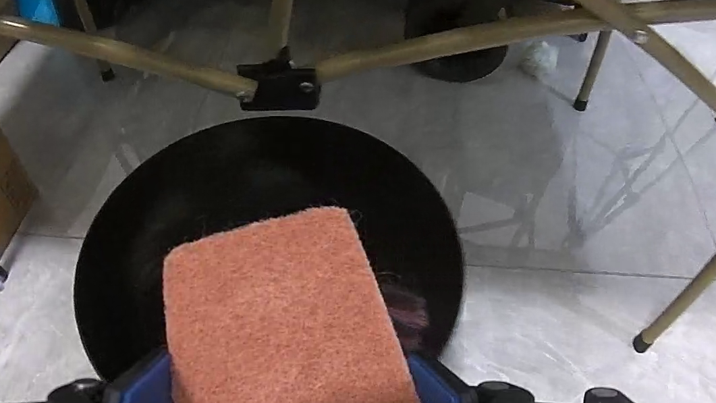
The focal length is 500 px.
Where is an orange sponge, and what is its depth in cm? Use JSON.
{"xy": [296, 398], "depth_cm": 12.3}
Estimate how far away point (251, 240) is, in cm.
15.5
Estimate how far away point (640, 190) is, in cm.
62.3
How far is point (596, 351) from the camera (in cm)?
49.6
